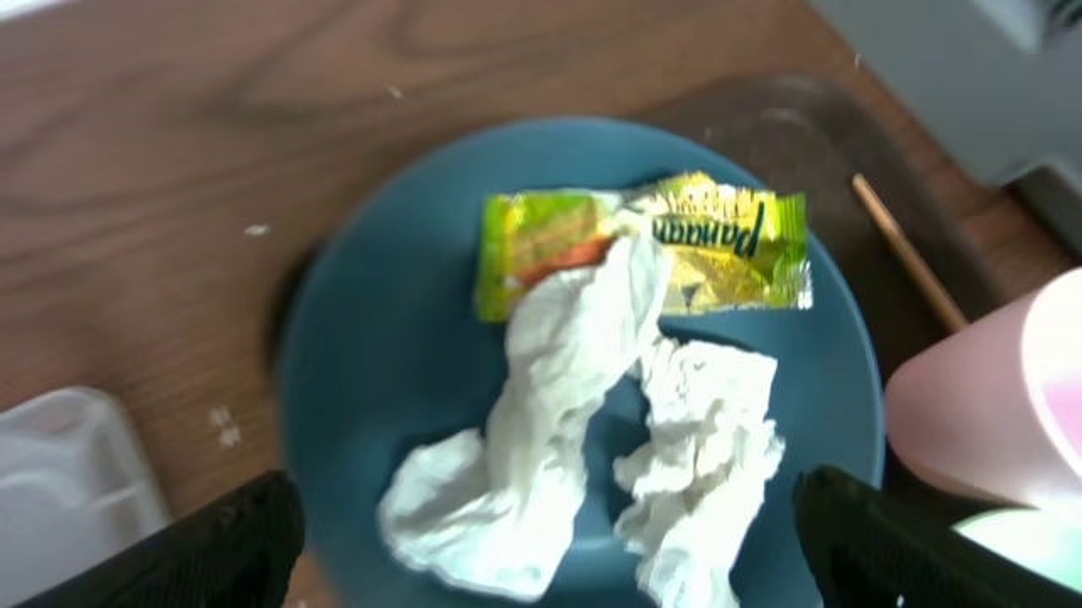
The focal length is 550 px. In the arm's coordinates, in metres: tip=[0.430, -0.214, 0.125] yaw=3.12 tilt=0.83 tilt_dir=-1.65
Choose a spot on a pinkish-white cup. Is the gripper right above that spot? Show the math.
Pinkish-white cup: at (986, 394)
Where the gripper would land: (521, 507)
Gap right in the picture ≈ 0.140 m
Gap up in the picture ≈ 0.033 m
Picture right, in the arm's axes = (cos(yaw), sin(yaw)) = (cos(3.12), sin(3.12)) = (-1.000, 0.022)
Picture up, in the arm's axes = (-sin(yaw), cos(yaw)) = (-0.022, -1.000)
Move = gap right × picture right + gap up × picture up = 0.140 × (-1.000, 0.022) + 0.033 × (-0.022, -1.000) = (-0.141, -0.030) m
New position = tip + move = (0.430, -0.214) + (-0.141, -0.030) = (0.289, -0.244) m
Distance to move = √((-0.141)² + (-0.030)²) = 0.144 m
Lined up (within 0.02 m)? 0.144 ≥ 0.02, so no
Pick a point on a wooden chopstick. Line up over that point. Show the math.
Wooden chopstick: at (940, 303)
Where the gripper would land: (521, 507)
Gap right in the picture ≈ 0.186 m
Gap up in the picture ≈ 0.088 m
Picture right, in the arm's axes = (cos(yaw), sin(yaw)) = (cos(3.12), sin(3.12)) = (-1.000, 0.022)
Picture up, in the arm's axes = (-sin(yaw), cos(yaw)) = (-0.022, -1.000)
Move = gap right × picture right + gap up × picture up = 0.186 × (-1.000, 0.022) + 0.088 × (-0.022, -1.000) = (-0.188, -0.084) m
New position = tip + move = (0.430, -0.214) + (-0.188, -0.084) = (0.242, -0.298) m
Distance to move = √((-0.188)² + (-0.084)²) = 0.206 m
Lined up already (within 0.02 m)? 0.206 ≥ 0.02, so no
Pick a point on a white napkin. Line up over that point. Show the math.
White napkin: at (697, 473)
Where the gripper would land: (521, 507)
Gap right in the picture ≈ 0.061 m
Gap up in the picture ≈ 0.012 m
Picture right, in the arm's axes = (cos(yaw), sin(yaw)) = (cos(3.12), sin(3.12)) = (-1.000, 0.022)
Picture up, in the arm's axes = (-sin(yaw), cos(yaw)) = (-0.022, -1.000)
Move = gap right × picture right + gap up × picture up = 0.061 × (-1.000, 0.022) + 0.012 × (-0.022, -1.000) = (-0.061, -0.011) m
New position = tip + move = (0.430, -0.214) + (-0.061, -0.011) = (0.369, -0.225) m
Distance to move = √((-0.061)² + (-0.011)²) = 0.062 m
Lined up already (within 0.02 m)? 0.062 ≥ 0.02, so no
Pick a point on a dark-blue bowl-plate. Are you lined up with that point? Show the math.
Dark-blue bowl-plate: at (393, 357)
Where the gripper would land: (521, 507)
Gap right in the picture ≈ -0.052 m
Gap up in the picture ≈ 0.056 m
Picture right, in the arm's axes = (cos(yaw), sin(yaw)) = (cos(3.12), sin(3.12)) = (-1.000, 0.022)
Picture up, in the arm's axes = (-sin(yaw), cos(yaw)) = (-0.022, -1.000)
Move = gap right × picture right + gap up × picture up = -0.052 × (-1.000, 0.022) + 0.056 × (-0.022, -1.000) = (0.051, -0.057) m
New position = tip + move = (0.430, -0.214) + (0.051, -0.057) = (0.481, -0.271) m
Distance to move = √(0.051² + (-0.057)²) = 0.076 m
Lined up (within 0.02 m)? 0.076 ≥ 0.02, so no
